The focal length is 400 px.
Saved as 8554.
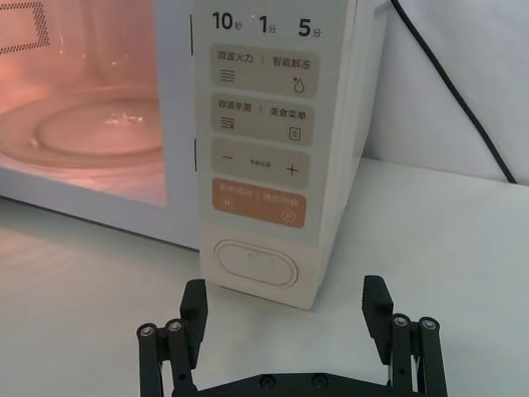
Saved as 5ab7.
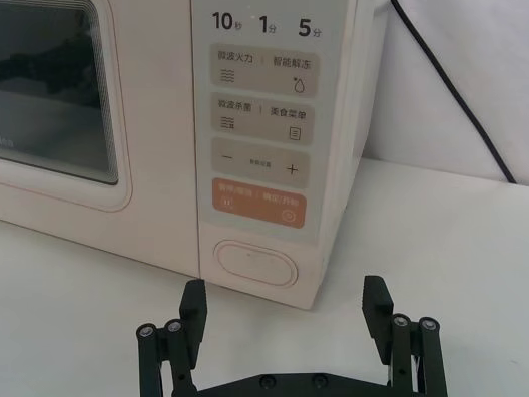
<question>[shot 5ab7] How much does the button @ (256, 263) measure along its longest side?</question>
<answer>5.8 cm</answer>
